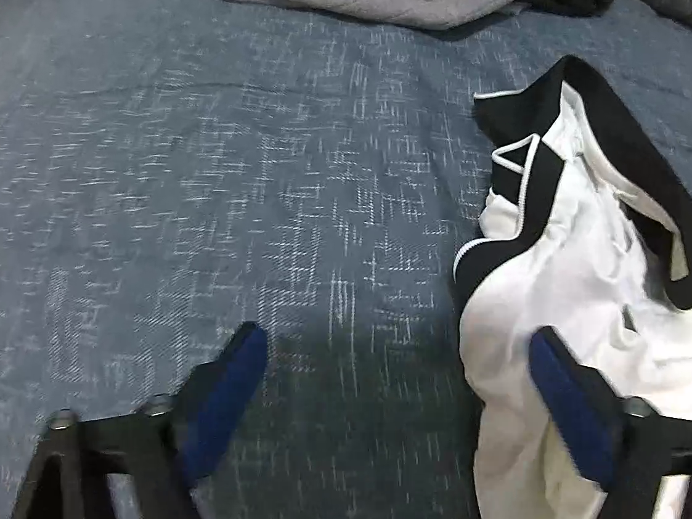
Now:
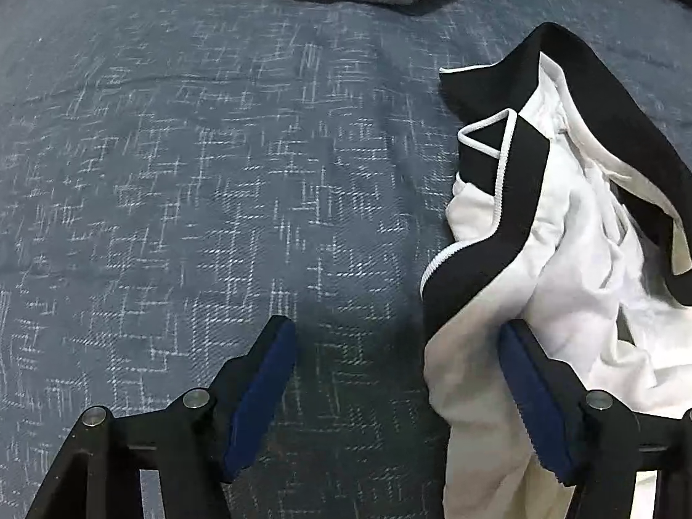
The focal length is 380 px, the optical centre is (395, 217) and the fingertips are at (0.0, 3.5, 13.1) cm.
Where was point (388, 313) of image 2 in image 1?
[432, 302]
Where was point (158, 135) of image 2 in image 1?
[221, 137]
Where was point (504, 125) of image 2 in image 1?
[528, 147]
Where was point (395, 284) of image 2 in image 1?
[438, 278]
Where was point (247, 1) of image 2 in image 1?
[296, 18]
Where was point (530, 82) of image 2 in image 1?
[553, 110]
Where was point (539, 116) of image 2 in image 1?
[559, 140]
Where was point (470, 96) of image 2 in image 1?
[500, 120]
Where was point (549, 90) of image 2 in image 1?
[569, 117]
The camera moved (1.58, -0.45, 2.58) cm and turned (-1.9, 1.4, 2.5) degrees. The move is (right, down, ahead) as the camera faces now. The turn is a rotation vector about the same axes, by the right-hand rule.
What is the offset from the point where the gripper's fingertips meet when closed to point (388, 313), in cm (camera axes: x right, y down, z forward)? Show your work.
Match in image 1: (432, 302)
Lens distortion: small
Without the rotation = (432, 302) rotated by (1.9, -1.4, -2.5) degrees = (426, 287)
Disparity in x = 426 - 388 = 38 px
Pixels from centre = 426 - 395 = 31 px
Depth = (focal length * move right - pixels from centre * move ahead) / disparity = (380 * 1.58 - 31 * 2.58) / 38 = (600.4 - 79.98) / 38 = 520.42 / 38 = 13.7 cm
Right of the camera = (x - centre x) * depth / focal length = (388 - 395) * 13.7 / 380 = -0.3 cm
Down from the camera = (y - centre y) * depth / focal length = (313 - 217) * 13.7 / 380 = 3.5 cm
Offset = (right, down, depth) - fingertips = (-0.3, 3.5, 13.7) - (0.0, 3.5, 13.1) = (-0.3, 0.0, 0.6) cm
Between the fingers? maybe
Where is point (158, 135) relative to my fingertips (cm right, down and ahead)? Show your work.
Match in image 1: (221, 137)
Lens distortion: too large to triangulate
Depth: about 15.4 cm
Right of the camera: about -11.5 cm
Down from the camera: about -4.0 cm
Offset = (right, down, depth) - fingertips = (-11.5, -4.0, 15.4) - (0.0, 3.5, 13.1) = (-11.5, -7.5, 2.3) cm
Between the fingers? no
